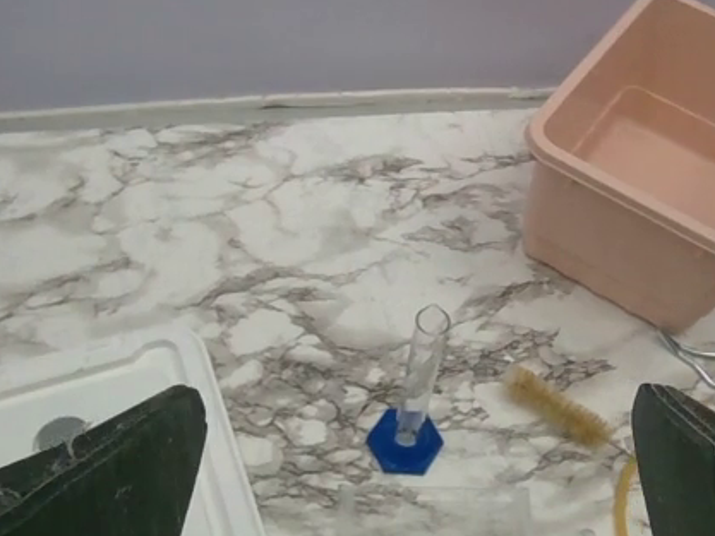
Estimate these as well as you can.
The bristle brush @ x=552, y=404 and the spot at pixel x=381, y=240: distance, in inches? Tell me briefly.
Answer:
~8.5 inches
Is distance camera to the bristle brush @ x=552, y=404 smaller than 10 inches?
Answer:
no
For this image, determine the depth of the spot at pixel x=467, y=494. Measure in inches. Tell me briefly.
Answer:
20.9 inches or so.
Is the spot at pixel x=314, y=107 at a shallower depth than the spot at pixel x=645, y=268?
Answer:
no
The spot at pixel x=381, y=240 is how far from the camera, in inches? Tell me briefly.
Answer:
Depth: 26.6 inches.
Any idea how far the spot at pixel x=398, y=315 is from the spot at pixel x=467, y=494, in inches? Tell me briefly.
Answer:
Somewhere around 6.4 inches.
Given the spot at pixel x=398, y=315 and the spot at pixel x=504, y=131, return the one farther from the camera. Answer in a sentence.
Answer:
The spot at pixel x=504, y=131 is the more distant one.
